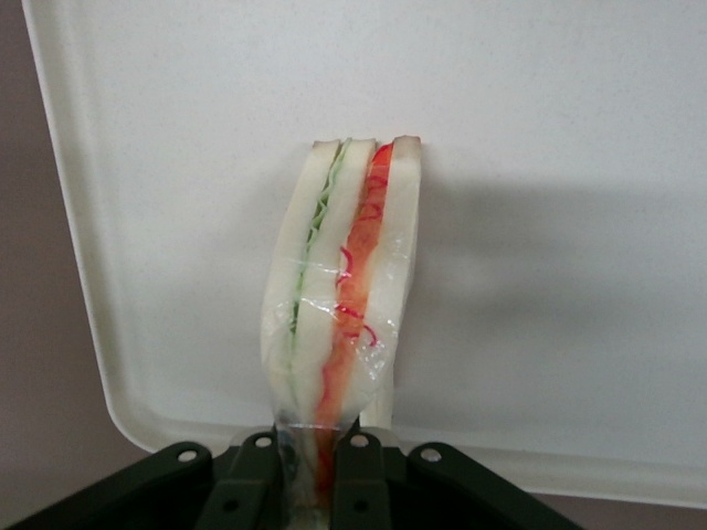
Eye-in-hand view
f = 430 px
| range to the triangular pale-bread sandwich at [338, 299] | 14 centimetres |
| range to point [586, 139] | 18 centimetres |
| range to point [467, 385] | 23 centimetres |
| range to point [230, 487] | 9 centimetres |
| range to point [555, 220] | 20 centimetres |
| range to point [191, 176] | 21 centimetres |
